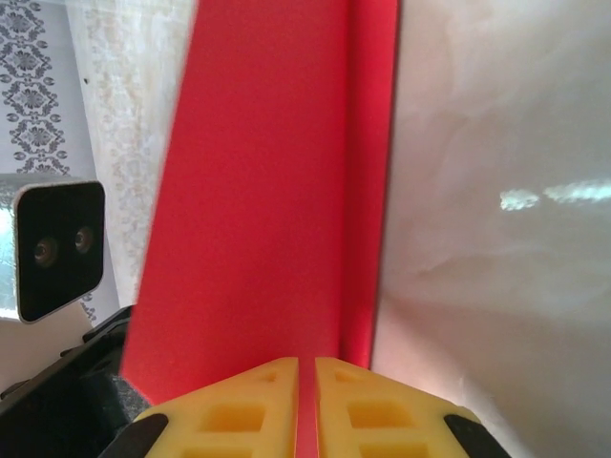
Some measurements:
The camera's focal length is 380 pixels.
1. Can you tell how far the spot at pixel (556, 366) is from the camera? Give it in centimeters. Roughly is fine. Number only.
7
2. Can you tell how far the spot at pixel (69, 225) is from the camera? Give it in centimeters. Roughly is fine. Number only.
11
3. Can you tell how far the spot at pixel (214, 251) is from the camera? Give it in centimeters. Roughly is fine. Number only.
10
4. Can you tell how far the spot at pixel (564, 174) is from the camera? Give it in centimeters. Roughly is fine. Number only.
6
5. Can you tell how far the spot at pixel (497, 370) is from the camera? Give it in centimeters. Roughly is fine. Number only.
8
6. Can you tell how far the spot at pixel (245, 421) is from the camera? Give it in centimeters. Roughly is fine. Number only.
7
